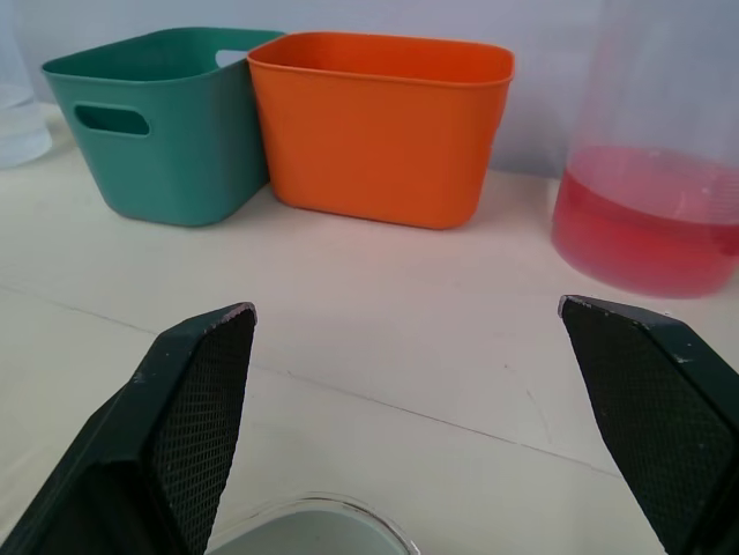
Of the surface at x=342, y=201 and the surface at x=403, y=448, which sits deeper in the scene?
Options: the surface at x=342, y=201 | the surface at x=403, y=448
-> the surface at x=342, y=201
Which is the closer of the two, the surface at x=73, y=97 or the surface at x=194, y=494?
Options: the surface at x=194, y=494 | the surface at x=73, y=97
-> the surface at x=194, y=494
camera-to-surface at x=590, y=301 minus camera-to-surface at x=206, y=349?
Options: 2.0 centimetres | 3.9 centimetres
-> 2.0 centimetres
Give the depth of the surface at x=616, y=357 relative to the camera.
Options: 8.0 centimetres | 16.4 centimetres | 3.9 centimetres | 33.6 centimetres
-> 8.0 centimetres
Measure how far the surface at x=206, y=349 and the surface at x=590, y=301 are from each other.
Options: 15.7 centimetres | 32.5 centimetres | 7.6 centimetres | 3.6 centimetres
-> 7.6 centimetres
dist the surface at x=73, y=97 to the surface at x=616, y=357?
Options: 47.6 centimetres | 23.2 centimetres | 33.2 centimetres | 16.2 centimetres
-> 47.6 centimetres
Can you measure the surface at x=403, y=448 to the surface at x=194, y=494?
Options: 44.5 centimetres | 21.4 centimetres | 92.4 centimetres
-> 21.4 centimetres
